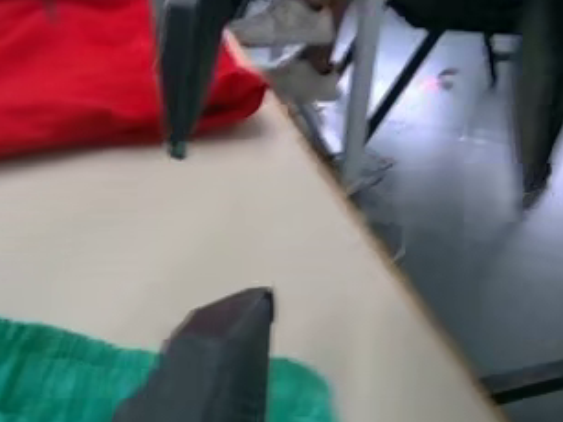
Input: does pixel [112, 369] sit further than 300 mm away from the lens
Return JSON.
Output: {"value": false}
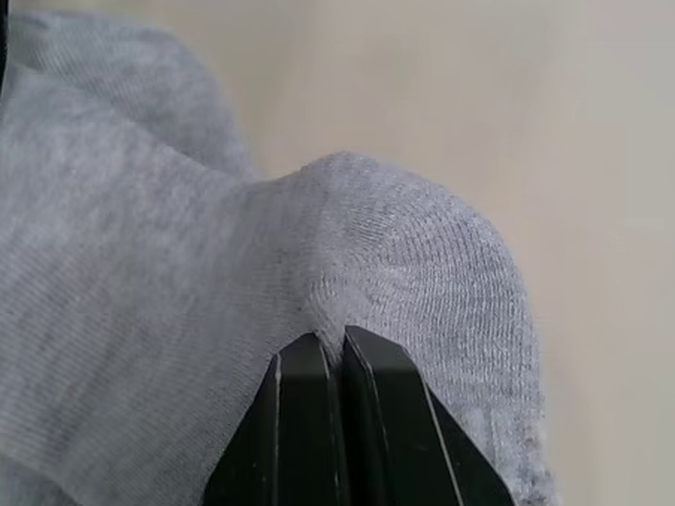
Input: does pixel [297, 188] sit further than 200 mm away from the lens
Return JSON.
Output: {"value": false}
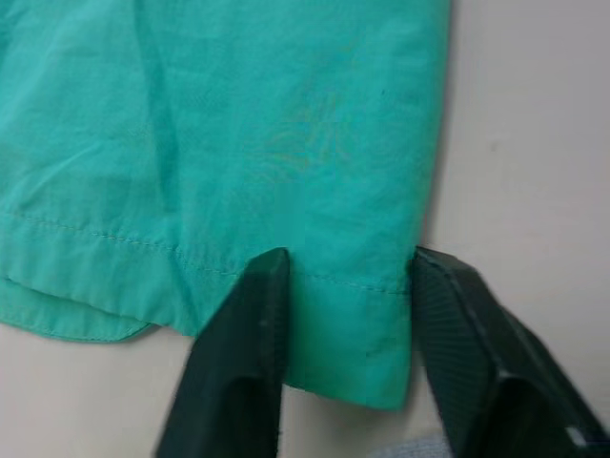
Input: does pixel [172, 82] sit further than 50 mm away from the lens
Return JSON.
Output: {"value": true}
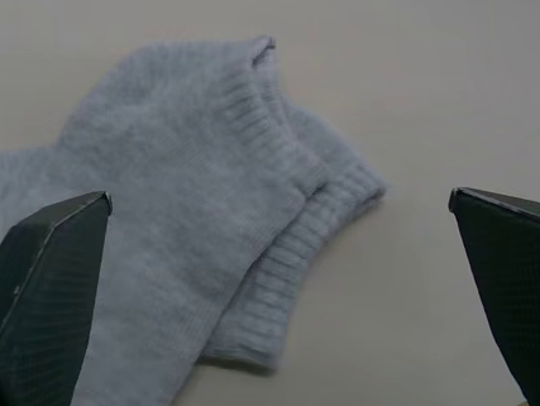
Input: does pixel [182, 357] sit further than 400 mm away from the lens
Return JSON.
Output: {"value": false}
